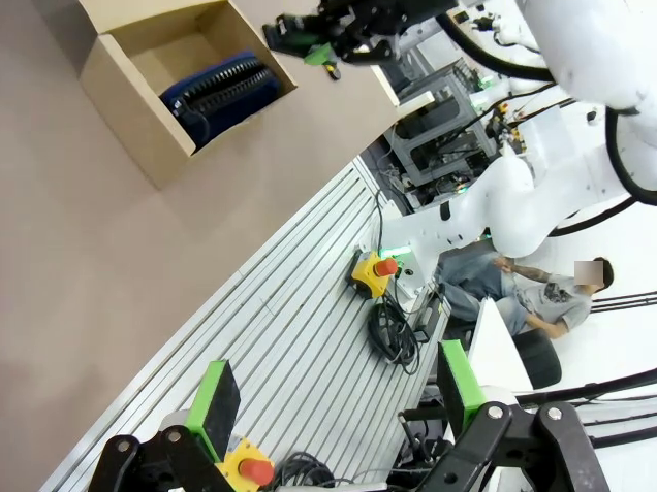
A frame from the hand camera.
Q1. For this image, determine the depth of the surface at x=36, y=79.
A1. ~0.309m

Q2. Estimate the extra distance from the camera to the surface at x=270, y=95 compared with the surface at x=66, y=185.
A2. ~0.171m

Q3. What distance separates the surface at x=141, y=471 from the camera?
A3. ~0.082m

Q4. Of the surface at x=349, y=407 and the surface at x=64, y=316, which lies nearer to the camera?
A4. the surface at x=64, y=316

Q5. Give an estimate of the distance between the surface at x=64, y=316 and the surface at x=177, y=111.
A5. ~0.240m

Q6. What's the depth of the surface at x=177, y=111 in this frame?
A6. ~0.360m

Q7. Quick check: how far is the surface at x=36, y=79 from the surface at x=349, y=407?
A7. ~0.770m

